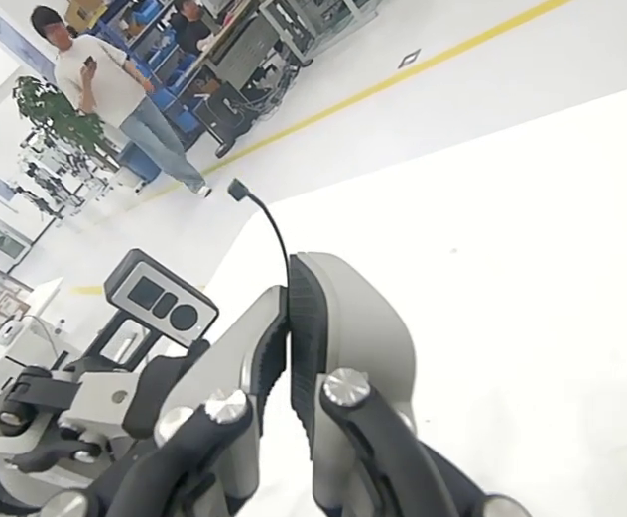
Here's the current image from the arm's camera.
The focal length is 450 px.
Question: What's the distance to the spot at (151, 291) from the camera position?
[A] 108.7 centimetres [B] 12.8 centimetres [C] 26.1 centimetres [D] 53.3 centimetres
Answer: [C]

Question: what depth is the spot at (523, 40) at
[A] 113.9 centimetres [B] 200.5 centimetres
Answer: [B]

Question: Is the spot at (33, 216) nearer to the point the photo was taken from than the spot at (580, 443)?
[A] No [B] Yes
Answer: [A]

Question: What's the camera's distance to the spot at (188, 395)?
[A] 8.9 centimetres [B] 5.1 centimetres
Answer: [A]

